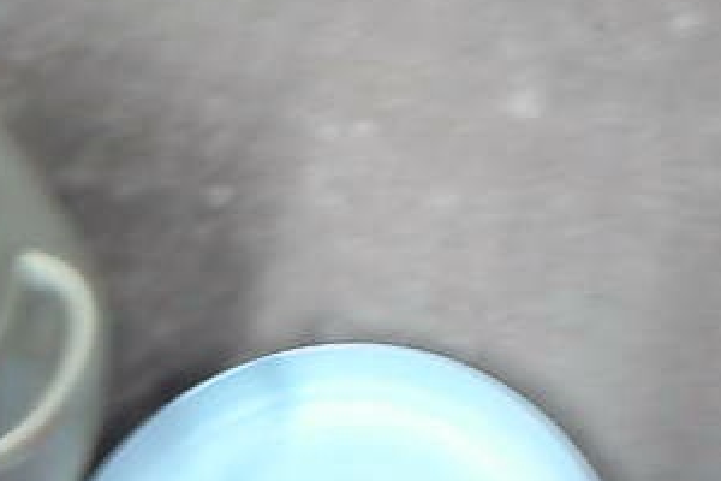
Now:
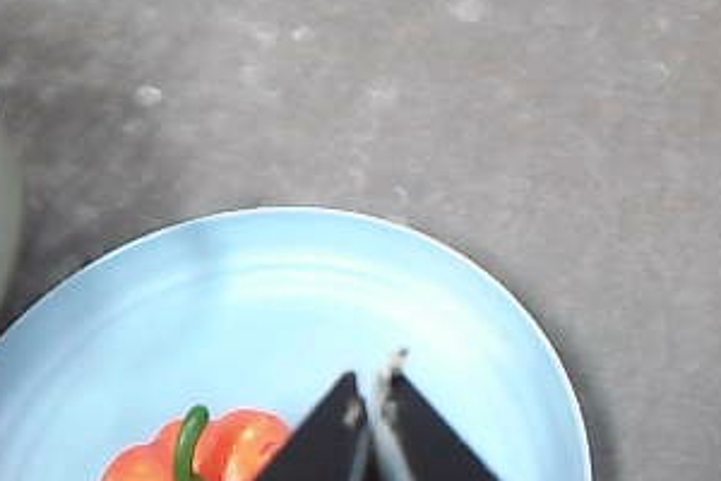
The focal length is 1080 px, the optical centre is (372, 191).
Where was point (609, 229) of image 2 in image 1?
[662, 357]
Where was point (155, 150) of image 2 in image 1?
[226, 257]
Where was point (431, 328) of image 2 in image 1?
[495, 468]
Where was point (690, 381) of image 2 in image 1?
out of view
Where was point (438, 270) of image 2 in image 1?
[500, 411]
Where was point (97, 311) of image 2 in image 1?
[181, 441]
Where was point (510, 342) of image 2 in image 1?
out of view
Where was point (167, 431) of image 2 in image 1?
out of view
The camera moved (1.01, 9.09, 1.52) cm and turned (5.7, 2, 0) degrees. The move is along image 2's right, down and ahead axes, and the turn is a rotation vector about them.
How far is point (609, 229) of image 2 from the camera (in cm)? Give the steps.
Match in image 1: (662, 357)
Lens distortion: small
Corrected for the turn = (662, 357) rotated by (-5.7, -2, 0) degrees = (627, 467)
Disparity in y = 467 − 229 = 238 px
Pixels from centre = 467 − 191 = 276 px
Depth = (focal length × move down − pixels from centre × move ahead) / disparity = (1080 × 9.09 − 276 × 1.52) / 238 = (9817.2 − 419.52) / 238 = 9397.68 / 238 = 39.5 cm
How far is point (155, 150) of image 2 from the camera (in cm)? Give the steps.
Match in image 1: (226, 257)
Lens distortion: small
Corrected for the turn = (226, 257) rotated by (-5.7, -2, 0) degrees = (186, 367)
Disparity in y = 367 − 150 = 217 px
Pixels from centre = 367 − 191 = 176 px
Depth = (focal length × move down − pixels from centre × move ahead) / disparity = (1080 × 9.09 − 176 × 1.52) / 217 = (9817.2 − 267.52) / 217 = 9549.68 / 217 = 44.0 cm
